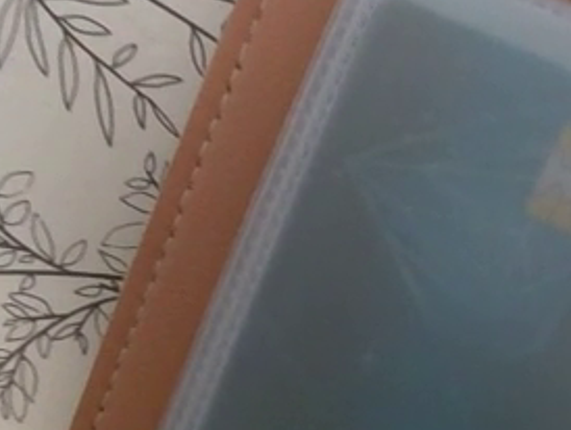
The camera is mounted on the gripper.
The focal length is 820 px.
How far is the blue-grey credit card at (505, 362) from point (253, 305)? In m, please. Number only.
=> 0.03
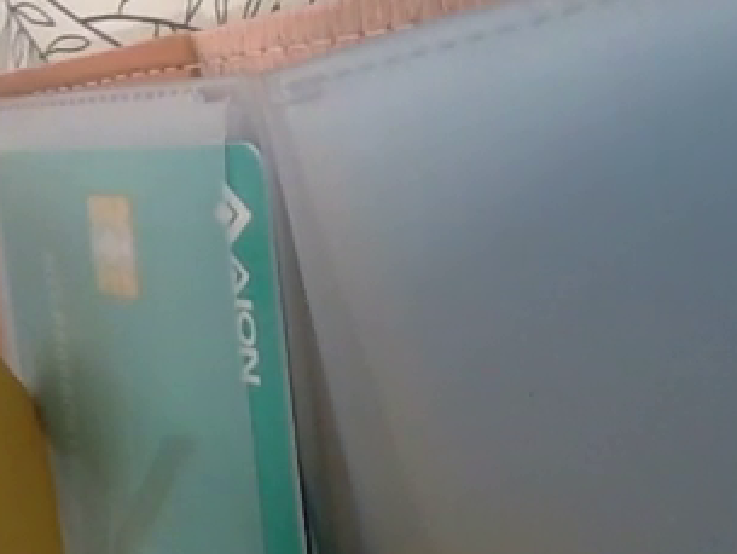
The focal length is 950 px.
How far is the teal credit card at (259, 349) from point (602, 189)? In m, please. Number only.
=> 0.04
